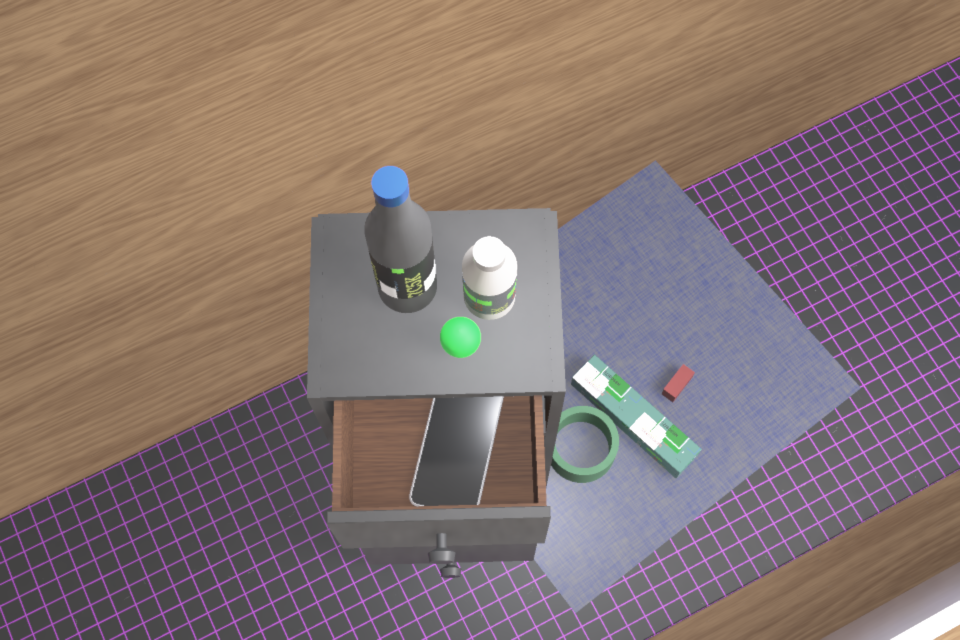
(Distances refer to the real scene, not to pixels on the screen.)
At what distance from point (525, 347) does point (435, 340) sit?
0.089 m

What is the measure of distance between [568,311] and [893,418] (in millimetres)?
469

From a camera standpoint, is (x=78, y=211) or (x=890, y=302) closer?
(x=890, y=302)

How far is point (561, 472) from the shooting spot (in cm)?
163.4

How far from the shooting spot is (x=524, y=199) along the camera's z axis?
2.510 metres

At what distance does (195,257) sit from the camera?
2.471 meters

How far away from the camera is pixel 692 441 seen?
1.632 m

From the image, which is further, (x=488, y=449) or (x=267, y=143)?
(x=267, y=143)

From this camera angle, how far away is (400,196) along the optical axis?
3.310ft

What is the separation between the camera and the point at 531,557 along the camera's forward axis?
5.171 ft

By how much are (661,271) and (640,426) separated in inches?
9.69

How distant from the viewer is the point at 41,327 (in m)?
2.422

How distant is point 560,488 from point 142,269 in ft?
3.871

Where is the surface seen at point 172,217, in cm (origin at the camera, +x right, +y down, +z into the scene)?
(-62.9, -21.0, 250.2)

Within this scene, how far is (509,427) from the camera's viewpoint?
4.385 ft

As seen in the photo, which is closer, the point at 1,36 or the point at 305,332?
the point at 305,332

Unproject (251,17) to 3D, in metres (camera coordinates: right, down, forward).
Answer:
(-0.498, -0.659, 2.664)

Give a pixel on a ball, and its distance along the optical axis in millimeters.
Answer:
(460,337), 1168 millimeters

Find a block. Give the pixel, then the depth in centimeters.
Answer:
[678,383], 167.2 centimeters
